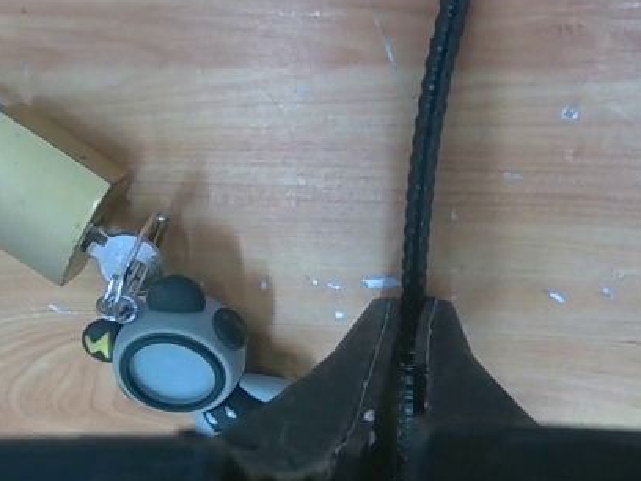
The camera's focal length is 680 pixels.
Operator: Find out if the surface at 222,290 is farther than 4 inches from the camera
Robot: yes
Operator: Identify the one closer to the camera: the surface at 227,319 or the surface at 410,5.
Robot: the surface at 410,5
Operator: From the camera, how far is the surface at 22,35?
Robot: 5.7 inches
Operator: Camera-to-surface at 99,173 range?
Robot: 5.6 inches
Operator: Which is farther away in this picture, the surface at 150,423 or the surface at 602,234?
Robot: the surface at 150,423
